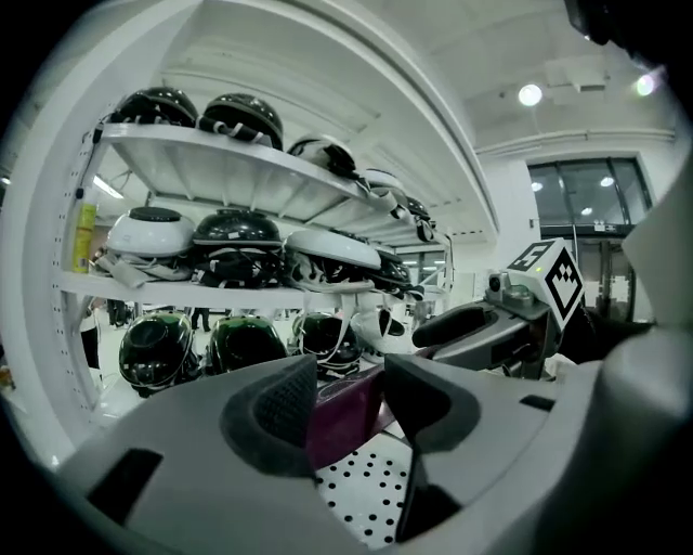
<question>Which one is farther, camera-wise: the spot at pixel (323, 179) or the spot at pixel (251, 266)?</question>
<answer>spot at pixel (323, 179)</answer>
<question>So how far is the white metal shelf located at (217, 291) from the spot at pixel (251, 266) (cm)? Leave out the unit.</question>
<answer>10.9</answer>
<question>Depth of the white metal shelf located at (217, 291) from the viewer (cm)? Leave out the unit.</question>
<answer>34.2</answer>
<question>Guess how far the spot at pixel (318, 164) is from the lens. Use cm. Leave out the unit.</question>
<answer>49.2</answer>
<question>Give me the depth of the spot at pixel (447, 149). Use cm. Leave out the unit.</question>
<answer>104.2</answer>
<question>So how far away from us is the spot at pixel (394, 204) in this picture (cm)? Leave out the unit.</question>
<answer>60.7</answer>
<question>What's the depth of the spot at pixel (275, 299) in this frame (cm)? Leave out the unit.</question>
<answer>43.4</answer>
